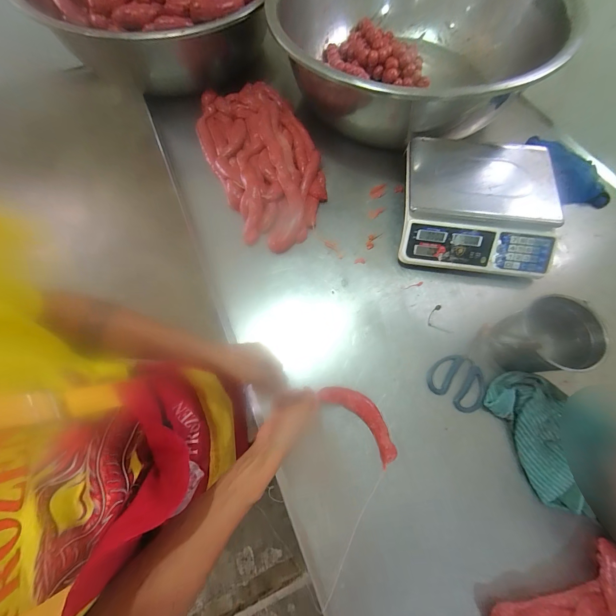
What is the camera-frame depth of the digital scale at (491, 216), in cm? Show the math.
Edge pixels: (404, 211), (562, 211)
Physical size across the line of sight ≈ 37.7 cm
Size in the image = 562 − 404 = 158 px
Focal length ≈ 280 px
Distance = focal length × physical size ÷ size in the image = 280 × 37.7 ÷ 158 = 66.8 cm
